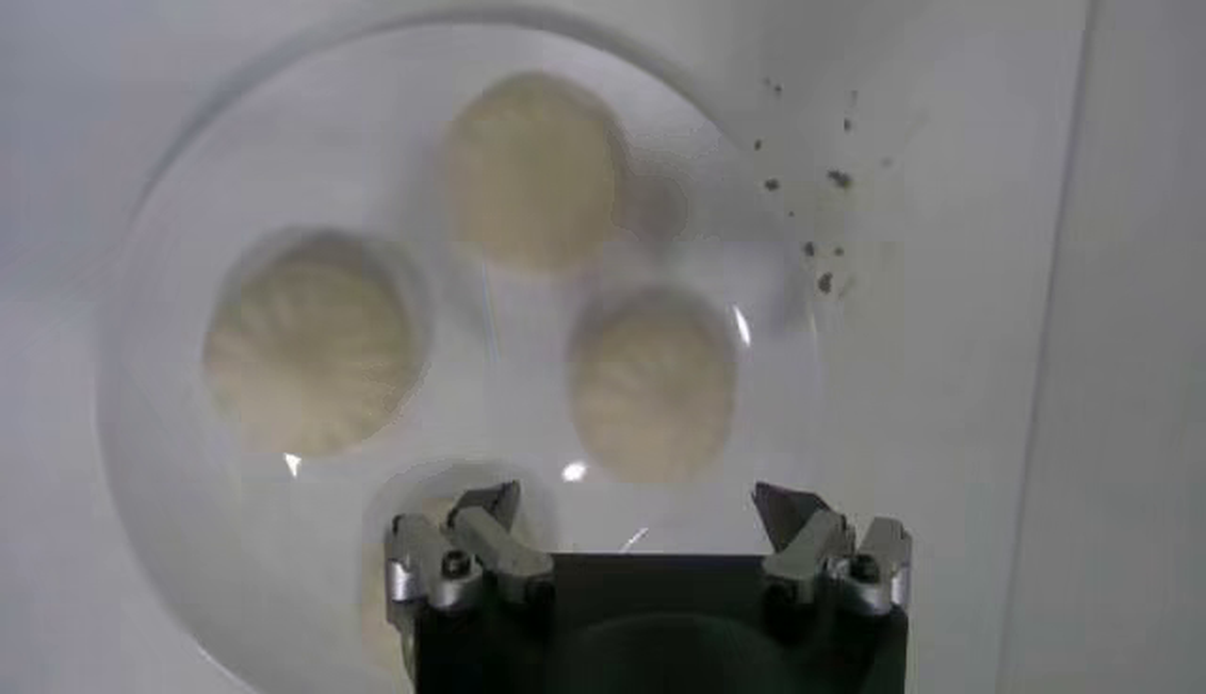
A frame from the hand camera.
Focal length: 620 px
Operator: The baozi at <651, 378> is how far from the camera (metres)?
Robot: Its depth is about 0.313 m.
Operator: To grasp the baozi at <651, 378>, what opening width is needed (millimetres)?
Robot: Looks like 87 mm.
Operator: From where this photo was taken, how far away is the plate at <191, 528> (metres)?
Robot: It's about 0.269 m away.
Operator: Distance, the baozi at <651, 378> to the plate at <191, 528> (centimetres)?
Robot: It's about 21.9 cm.
